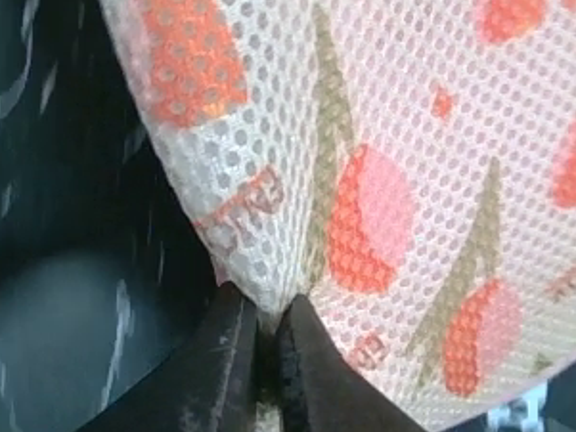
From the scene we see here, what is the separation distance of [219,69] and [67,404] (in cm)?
9.4

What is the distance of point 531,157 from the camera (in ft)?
0.559

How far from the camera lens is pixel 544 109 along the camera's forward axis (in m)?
0.169

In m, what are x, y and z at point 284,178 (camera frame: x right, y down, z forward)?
(-0.001, -0.006, 0.129)

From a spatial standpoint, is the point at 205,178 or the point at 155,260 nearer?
the point at 205,178

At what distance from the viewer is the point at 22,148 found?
6.22 inches

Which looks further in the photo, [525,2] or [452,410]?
[452,410]

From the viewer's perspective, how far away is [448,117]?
15.8 centimetres

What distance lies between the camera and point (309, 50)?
13.1 cm

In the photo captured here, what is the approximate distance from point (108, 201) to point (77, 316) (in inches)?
1.00

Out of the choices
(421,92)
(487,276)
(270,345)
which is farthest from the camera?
(487,276)

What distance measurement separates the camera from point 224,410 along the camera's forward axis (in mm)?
89

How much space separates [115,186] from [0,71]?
3.3 cm

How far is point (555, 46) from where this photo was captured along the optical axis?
166 millimetres

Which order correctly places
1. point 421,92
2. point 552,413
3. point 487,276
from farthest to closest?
point 552,413, point 487,276, point 421,92

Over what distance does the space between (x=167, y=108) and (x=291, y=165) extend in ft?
0.075

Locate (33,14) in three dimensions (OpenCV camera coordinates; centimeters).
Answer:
(-4.7, -3.7, 15.2)

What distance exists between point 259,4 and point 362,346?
0.070m

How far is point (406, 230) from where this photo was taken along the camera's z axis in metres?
0.158

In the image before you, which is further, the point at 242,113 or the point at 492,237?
the point at 492,237

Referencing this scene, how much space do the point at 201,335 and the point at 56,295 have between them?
65 mm

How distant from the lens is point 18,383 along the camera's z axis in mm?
171

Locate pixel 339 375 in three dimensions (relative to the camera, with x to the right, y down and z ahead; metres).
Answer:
(0.006, 0.019, 0.100)
